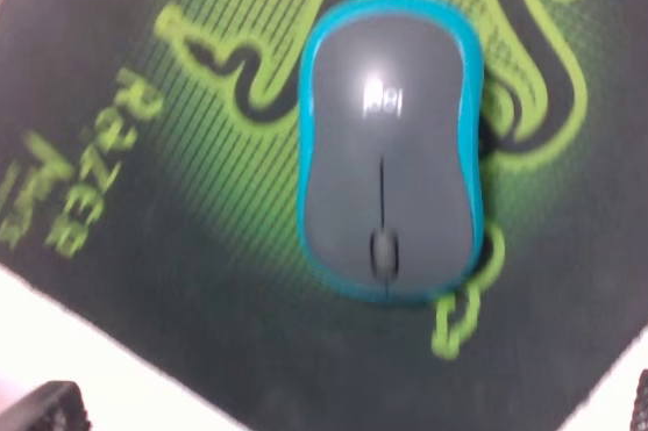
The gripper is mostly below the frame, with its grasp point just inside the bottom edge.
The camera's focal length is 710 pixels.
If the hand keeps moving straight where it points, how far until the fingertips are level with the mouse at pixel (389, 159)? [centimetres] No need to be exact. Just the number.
10

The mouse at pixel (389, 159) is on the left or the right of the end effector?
right

